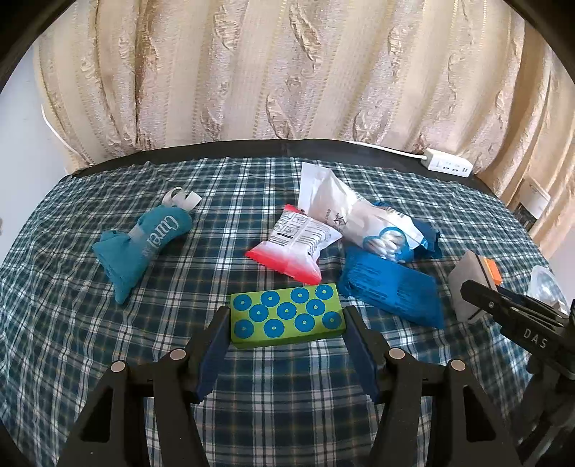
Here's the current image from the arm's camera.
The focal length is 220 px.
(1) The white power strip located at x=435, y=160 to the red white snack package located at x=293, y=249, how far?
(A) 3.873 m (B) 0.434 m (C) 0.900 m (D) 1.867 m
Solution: (B)
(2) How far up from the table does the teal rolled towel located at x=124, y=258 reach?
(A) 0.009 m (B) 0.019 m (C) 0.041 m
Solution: (C)
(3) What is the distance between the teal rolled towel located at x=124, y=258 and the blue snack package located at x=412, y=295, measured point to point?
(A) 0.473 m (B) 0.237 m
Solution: (B)
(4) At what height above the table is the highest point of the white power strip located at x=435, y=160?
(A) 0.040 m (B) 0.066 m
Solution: (A)
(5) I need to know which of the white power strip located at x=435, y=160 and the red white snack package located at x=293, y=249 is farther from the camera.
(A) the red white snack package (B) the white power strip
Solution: (B)
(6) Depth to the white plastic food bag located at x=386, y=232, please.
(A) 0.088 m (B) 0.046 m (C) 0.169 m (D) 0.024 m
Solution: (C)
